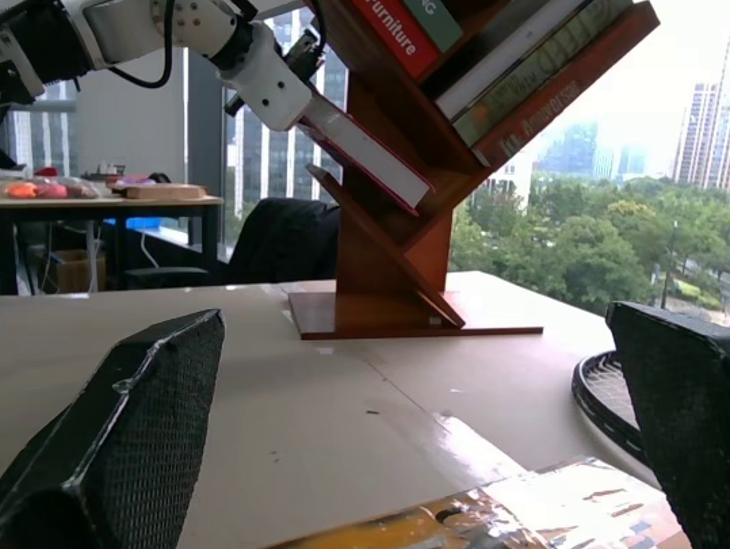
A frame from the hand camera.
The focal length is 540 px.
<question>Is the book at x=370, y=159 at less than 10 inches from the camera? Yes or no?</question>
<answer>no</answer>
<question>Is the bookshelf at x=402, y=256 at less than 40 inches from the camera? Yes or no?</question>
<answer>yes</answer>
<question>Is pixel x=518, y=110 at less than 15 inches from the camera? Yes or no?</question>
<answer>no</answer>
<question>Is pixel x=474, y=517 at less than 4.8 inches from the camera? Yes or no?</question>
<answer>no</answer>
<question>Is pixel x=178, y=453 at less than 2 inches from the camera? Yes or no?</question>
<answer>no</answer>
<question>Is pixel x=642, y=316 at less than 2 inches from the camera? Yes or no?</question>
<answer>no</answer>
